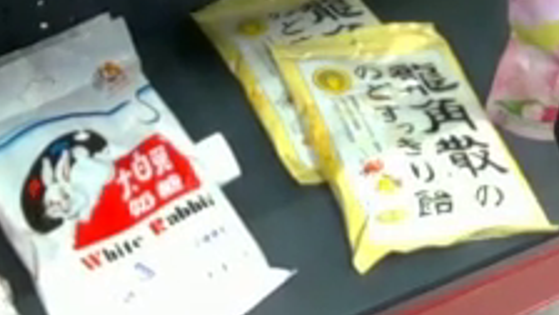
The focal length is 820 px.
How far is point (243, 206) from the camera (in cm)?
52.8
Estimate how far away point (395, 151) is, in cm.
52.4
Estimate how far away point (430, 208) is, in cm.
50.3
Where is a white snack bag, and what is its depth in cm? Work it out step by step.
Position in the image: (136, 246)
Edges: (19, 250), (188, 140)
Size in the image = sqrt((188 - 19)^2 + (250 - 140)^2) = 202 px
Physical size ≈ 12.1 cm
Distance from the camera = focal length * physical size / size in the image = 820 * 12.1 / 202 = 49.1 cm
